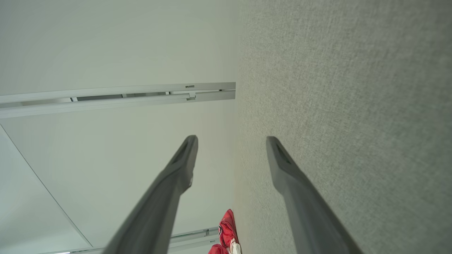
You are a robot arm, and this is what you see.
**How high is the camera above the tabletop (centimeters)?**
The camera is at 10.4 cm.

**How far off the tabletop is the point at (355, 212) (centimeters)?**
It's 0.0 cm up.

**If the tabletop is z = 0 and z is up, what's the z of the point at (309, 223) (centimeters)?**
Its height is 6.7 cm.

